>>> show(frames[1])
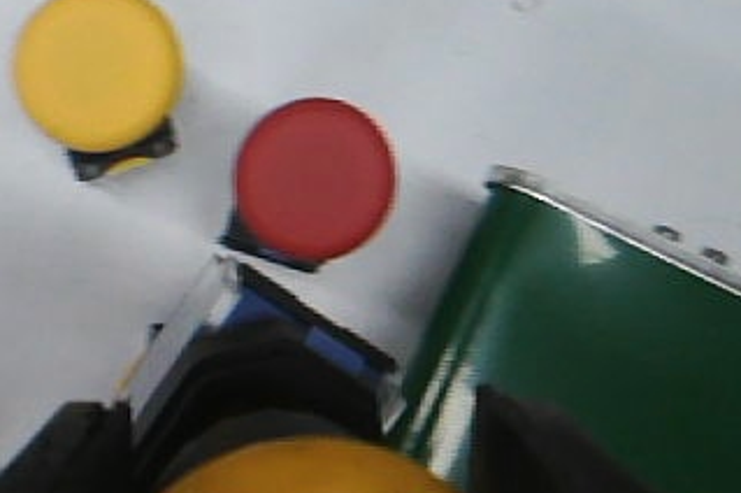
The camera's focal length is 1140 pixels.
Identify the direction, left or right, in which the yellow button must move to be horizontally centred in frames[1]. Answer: Right
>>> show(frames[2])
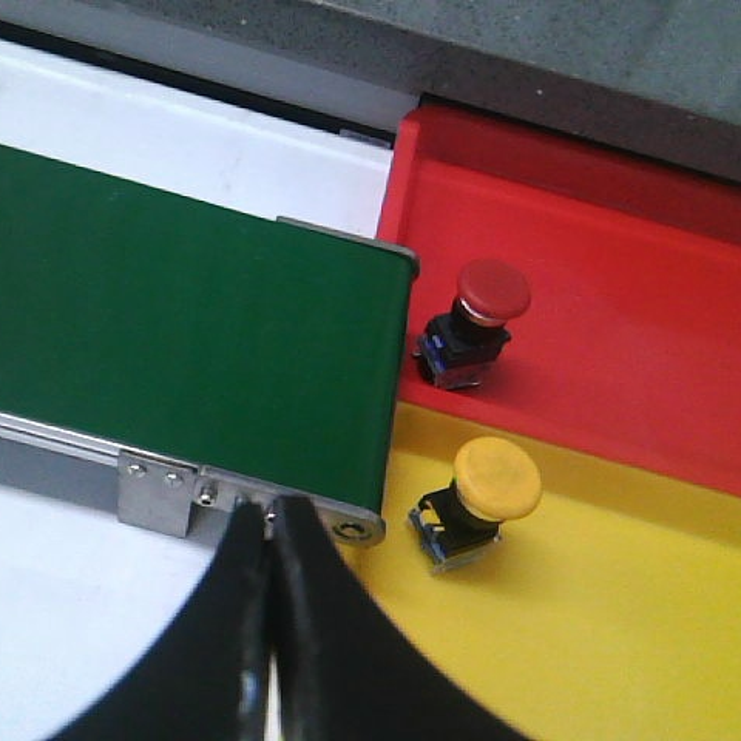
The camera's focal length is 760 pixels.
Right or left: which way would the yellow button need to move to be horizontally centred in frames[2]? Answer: Left
